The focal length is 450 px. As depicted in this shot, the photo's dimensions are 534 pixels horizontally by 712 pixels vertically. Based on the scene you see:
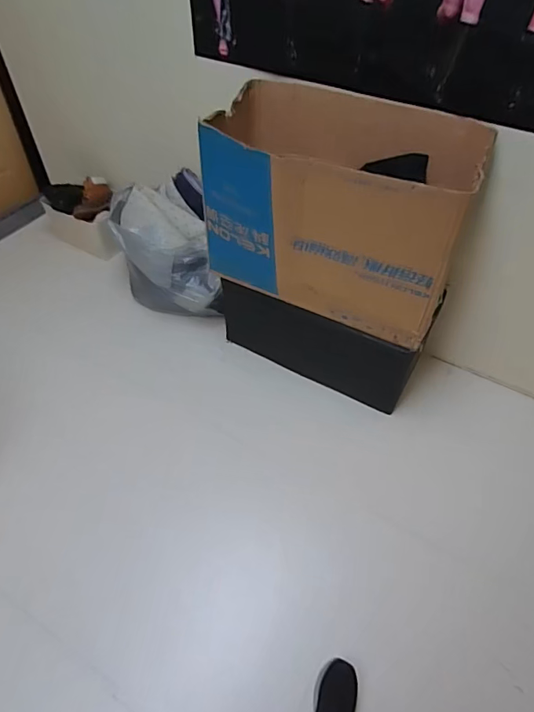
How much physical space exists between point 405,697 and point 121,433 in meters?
1.311

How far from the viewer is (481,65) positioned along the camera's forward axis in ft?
3.811

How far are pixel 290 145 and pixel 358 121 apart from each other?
0.831ft

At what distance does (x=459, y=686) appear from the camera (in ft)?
4.620

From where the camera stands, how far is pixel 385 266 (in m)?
1.258

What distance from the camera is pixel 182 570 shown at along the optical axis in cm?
162.7

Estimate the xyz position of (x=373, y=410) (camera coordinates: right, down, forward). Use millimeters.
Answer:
(449, 230, 1879)

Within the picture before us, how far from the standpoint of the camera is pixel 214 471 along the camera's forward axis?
1803 millimetres

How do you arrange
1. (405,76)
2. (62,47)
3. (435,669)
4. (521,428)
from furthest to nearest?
(62,47) > (521,428) > (435,669) > (405,76)

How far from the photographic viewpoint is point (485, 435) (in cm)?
174.3

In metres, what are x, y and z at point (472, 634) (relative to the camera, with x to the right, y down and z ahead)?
(0.676, 0.916, 1.462)

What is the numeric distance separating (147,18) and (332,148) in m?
1.088

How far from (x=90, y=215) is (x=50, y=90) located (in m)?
0.673

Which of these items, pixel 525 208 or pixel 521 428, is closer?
pixel 525 208

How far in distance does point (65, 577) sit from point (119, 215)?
4.546 feet

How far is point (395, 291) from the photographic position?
1.348 meters

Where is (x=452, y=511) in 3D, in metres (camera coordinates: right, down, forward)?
(0.699, 0.586, 1.678)

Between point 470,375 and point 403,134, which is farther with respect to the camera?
point 470,375

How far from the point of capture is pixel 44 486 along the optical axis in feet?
5.075

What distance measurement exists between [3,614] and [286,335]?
1372 millimetres

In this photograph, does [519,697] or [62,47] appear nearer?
[519,697]

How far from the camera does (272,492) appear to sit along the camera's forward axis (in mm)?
1799

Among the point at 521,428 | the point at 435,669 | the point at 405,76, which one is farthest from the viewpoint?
the point at 521,428
